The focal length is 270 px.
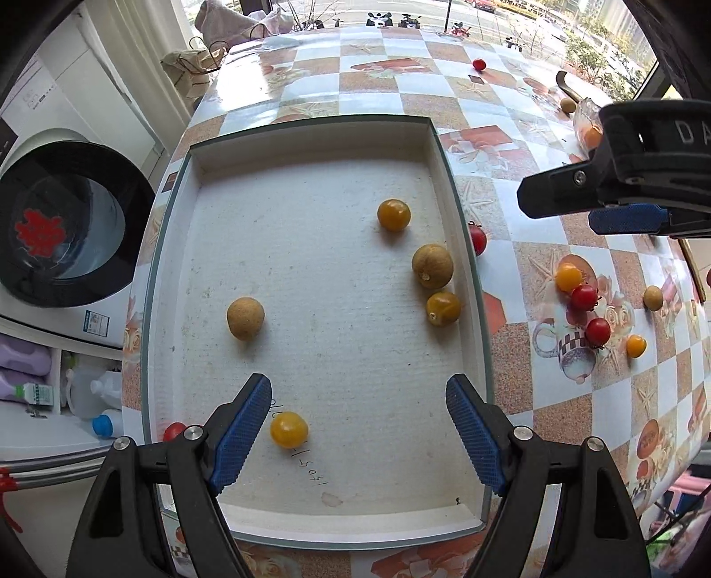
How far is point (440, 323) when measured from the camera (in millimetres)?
156

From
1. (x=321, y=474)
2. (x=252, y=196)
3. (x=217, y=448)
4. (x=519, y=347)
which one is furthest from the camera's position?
(x=252, y=196)

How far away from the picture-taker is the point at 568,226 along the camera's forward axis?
0.190 metres

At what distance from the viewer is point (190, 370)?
0.538 feet

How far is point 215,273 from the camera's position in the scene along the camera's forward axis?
181 millimetres

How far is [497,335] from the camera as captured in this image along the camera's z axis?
16.9 centimetres

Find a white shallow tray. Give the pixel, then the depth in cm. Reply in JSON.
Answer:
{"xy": [462, 275], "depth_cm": 16.0}

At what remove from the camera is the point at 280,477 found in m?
0.144

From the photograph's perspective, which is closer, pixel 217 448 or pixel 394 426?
pixel 217 448

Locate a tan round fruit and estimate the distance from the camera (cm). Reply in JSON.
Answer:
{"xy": [245, 318], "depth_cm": 15.0}

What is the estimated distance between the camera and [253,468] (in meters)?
0.146

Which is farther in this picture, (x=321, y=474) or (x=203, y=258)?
(x=203, y=258)

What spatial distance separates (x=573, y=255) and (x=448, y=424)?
0.179m

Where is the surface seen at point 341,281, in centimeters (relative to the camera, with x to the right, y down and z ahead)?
(-1.0, -1.4, 17.6)

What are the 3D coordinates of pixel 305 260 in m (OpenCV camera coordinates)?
(-0.035, -0.029, 0.181)

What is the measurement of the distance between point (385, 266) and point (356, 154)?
0.107 m

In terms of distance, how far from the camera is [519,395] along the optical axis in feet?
0.518

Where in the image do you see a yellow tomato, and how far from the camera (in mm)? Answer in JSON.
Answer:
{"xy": [289, 429], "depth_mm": 137}

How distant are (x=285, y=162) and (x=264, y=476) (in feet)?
0.788

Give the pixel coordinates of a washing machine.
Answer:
[67, 231]

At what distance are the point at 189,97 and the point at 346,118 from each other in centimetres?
92.8
